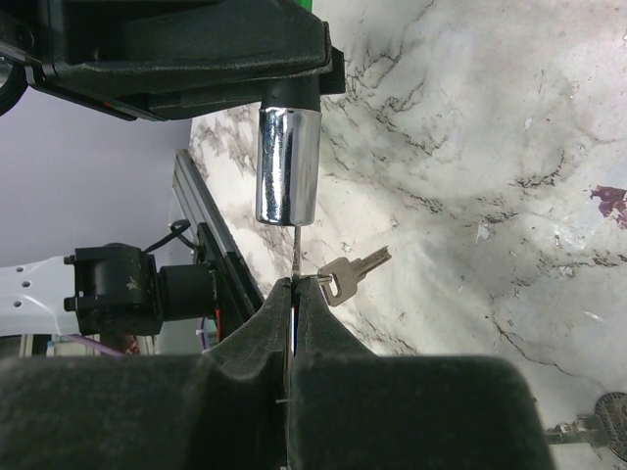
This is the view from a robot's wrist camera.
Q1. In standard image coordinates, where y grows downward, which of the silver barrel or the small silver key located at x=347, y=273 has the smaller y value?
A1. the silver barrel

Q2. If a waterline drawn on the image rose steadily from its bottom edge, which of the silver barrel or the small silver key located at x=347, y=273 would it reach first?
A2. the small silver key

